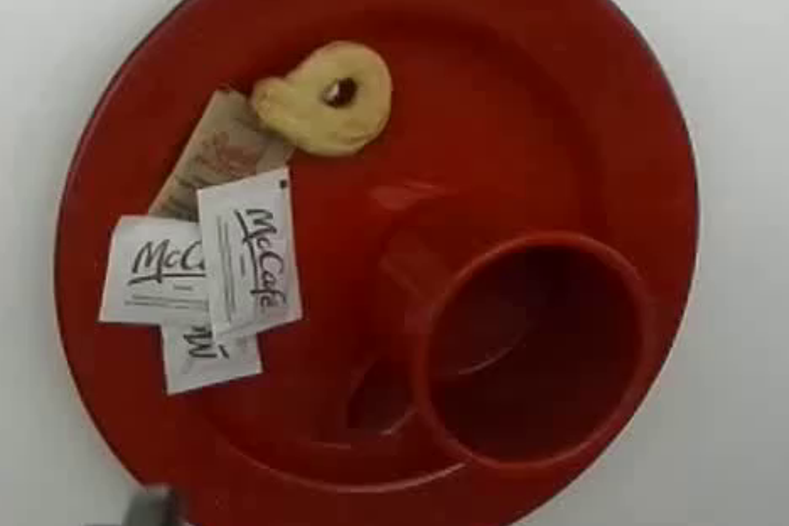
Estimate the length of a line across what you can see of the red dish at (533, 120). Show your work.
Real size ≈ 25.5 cm
Opposite edges: (139, 479), (612, 6)
Size in the image = √((612 − 139)² + (479 − 6)²) = 669 px
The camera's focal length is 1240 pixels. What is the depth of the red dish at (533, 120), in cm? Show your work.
Distance = focal length × real size / size in the image = 1240 × 25.5 / 669 = 47.3 cm
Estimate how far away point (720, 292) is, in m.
0.539
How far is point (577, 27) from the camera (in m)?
0.463
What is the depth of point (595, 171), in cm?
49.4
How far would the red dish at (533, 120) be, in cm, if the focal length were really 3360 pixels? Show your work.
Distance = focal length × real size / size in the image = 3360 × 25.5 / 669 = 128.1 cm
